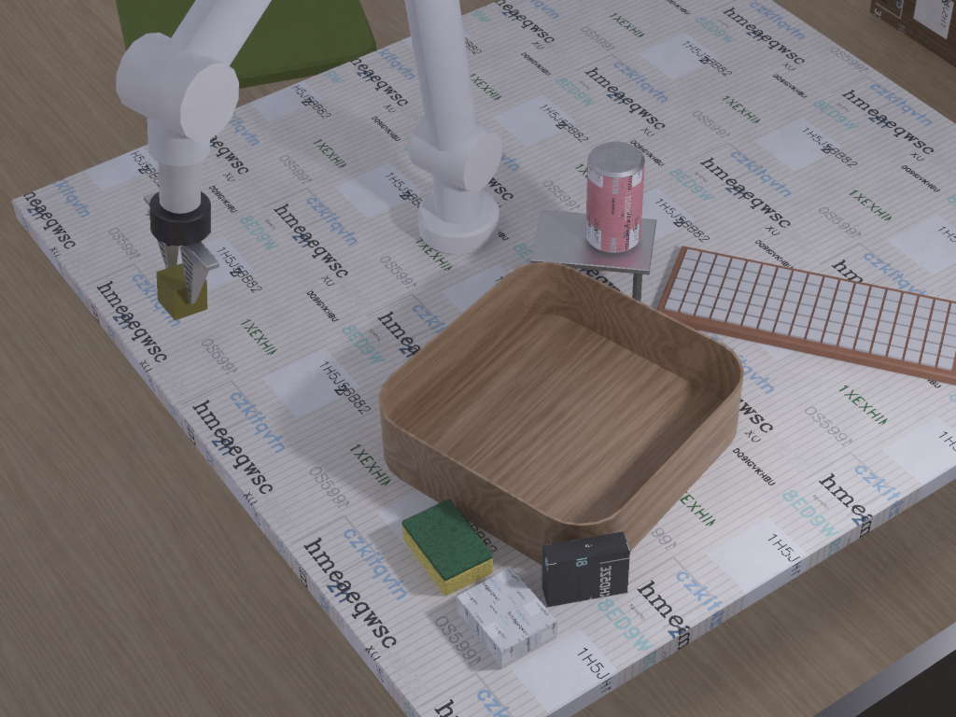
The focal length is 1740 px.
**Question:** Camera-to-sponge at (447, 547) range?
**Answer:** around 181 centimeters

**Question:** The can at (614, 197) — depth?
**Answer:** around 200 centimeters

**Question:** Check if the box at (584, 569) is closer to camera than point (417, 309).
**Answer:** yes

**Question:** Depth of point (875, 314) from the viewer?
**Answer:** around 206 centimeters

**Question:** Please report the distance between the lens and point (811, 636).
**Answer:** around 275 centimeters

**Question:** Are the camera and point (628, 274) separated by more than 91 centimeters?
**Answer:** yes

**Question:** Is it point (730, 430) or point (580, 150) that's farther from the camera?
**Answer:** point (580, 150)

